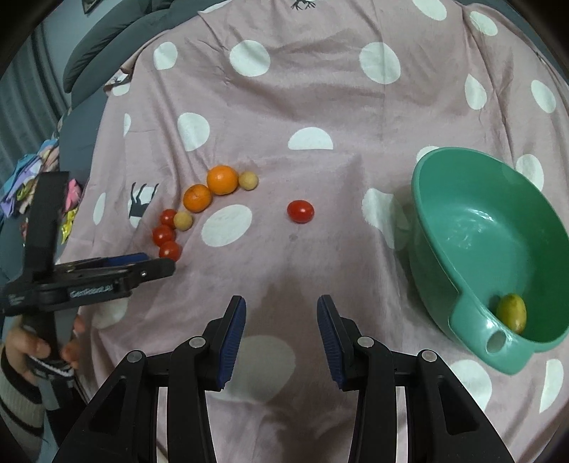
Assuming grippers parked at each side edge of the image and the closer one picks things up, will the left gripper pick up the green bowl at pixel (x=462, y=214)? no
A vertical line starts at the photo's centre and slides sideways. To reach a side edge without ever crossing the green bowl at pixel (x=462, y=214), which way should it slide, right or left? left
